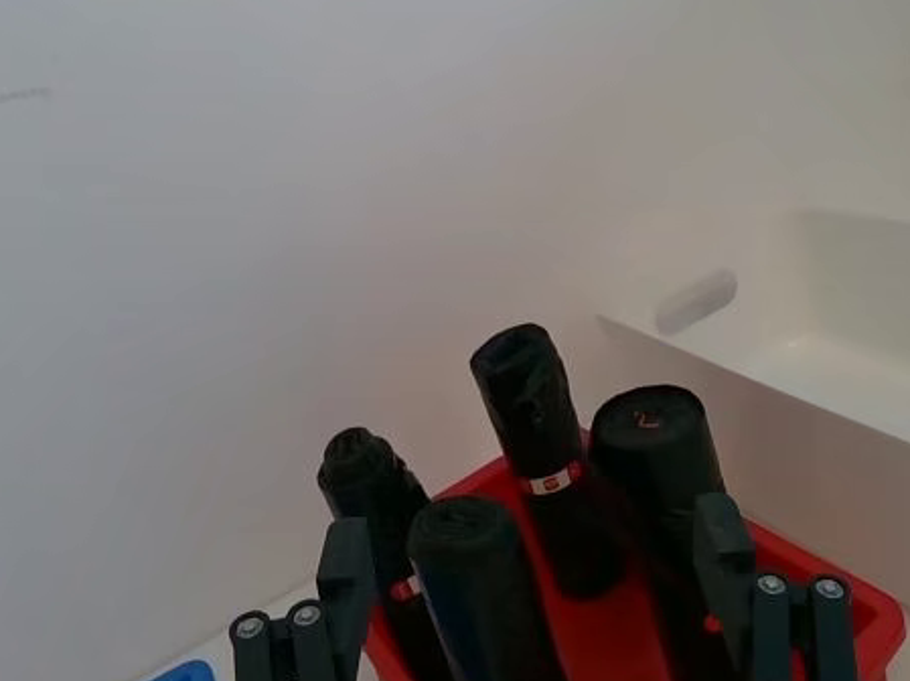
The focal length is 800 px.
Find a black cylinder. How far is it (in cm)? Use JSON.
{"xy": [467, 550], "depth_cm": 27.6}
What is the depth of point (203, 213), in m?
0.473
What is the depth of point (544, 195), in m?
0.584
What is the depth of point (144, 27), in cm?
44.1
